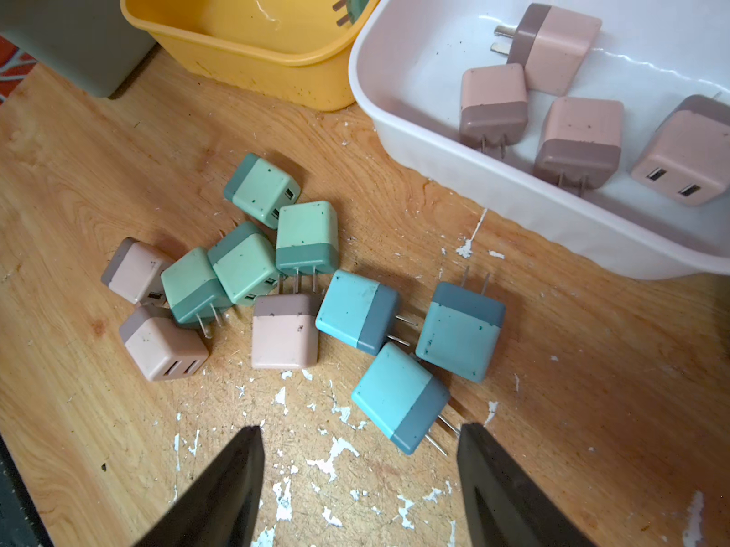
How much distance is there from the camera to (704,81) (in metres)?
0.200

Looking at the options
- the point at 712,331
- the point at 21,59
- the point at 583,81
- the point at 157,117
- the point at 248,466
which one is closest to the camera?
the point at 248,466

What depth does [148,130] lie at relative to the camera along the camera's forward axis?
31.2 cm

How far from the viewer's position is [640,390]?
17.8 centimetres

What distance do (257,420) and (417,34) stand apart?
11.77 inches

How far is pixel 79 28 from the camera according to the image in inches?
10.87

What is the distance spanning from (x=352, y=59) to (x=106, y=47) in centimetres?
29.3

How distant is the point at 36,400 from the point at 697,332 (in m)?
0.488

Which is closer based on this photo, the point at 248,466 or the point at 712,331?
the point at 248,466

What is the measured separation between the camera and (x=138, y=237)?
282 millimetres

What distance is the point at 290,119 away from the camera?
0.276m

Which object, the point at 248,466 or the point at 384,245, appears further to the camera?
the point at 384,245

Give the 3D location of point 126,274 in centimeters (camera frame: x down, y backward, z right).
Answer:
(0.1, -24.1, -19.0)

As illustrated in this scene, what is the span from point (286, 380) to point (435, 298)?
4.73 inches

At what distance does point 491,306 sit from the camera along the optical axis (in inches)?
7.06

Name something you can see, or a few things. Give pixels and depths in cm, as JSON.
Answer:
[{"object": "light blue plug", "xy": [398, 395], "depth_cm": 18.0}]

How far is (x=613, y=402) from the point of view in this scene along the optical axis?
7.05 inches

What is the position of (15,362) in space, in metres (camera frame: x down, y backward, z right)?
(0.076, -0.278, -0.322)
